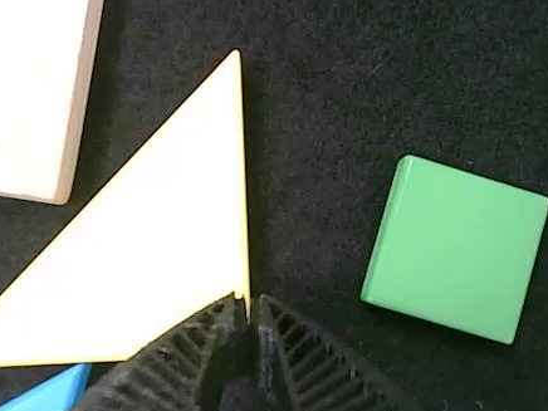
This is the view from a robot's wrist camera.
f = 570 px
The z-distance from the camera to the surface at 43,196 is 13.1 centimetres.
The z-distance from the camera to the surface at 395,279 is 12.3 centimetres.
The z-distance from the camera to the surface at 489,316 is 12.2 centimetres.
The z-distance from the camera to the surface at 216,39 is 14.1 centimetres.
The z-distance from the camera to the surface at 299,244 is 13.3 centimetres.
The z-distance from the camera to the surface at 475,303 is 12.2 centimetres.
The distance between the lens and the surface at 191,268 is 12.6 centimetres.
